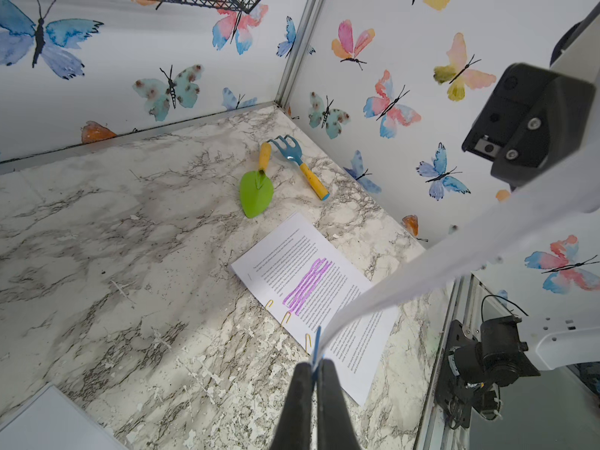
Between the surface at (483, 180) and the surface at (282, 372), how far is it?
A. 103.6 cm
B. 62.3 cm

B

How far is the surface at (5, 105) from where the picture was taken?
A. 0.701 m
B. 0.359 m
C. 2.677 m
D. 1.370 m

B

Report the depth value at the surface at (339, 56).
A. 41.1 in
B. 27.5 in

B

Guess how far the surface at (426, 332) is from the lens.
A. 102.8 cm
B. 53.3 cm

B

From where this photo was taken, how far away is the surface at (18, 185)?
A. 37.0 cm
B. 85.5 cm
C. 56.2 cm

A

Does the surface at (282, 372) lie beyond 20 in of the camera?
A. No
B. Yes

A

